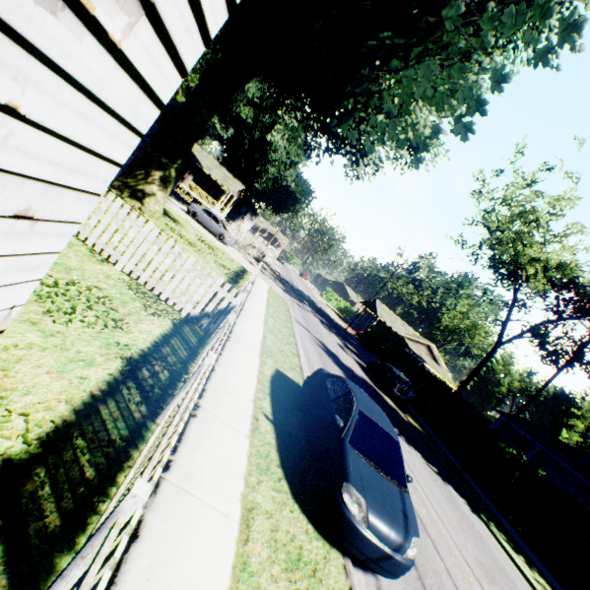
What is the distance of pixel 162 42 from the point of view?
1.59 meters

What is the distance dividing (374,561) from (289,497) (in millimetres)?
1529

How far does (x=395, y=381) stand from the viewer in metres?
20.5

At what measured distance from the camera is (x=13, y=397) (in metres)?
3.41

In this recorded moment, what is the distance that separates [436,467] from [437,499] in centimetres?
413

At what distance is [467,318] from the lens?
252ft

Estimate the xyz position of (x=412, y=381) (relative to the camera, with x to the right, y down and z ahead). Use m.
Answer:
(9.77, 7.26, 26.32)

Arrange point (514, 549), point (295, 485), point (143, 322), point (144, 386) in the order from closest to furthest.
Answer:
point (144, 386) < point (295, 485) < point (143, 322) < point (514, 549)

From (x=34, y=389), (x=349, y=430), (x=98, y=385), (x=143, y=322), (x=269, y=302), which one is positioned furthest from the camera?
(x=269, y=302)

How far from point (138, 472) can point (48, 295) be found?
373 cm

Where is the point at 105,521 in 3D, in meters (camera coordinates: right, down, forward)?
(-1.25, 1.50, 2.05)

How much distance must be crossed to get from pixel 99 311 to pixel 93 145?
515 cm

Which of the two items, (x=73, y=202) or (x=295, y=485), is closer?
(x=73, y=202)

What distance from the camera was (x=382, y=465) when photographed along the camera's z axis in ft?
19.4

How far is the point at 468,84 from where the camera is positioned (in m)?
7.94

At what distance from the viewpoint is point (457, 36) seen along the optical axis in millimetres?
7853

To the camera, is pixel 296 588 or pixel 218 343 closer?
pixel 296 588

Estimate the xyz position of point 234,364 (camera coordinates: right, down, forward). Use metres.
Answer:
(-1.53, 1.78, 7.93)

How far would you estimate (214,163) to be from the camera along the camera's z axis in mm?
46747

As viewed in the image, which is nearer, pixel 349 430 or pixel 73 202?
pixel 73 202

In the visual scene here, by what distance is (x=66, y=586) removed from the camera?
2.11 metres

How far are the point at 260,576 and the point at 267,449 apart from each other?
7.41ft

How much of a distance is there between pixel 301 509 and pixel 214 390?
103 inches
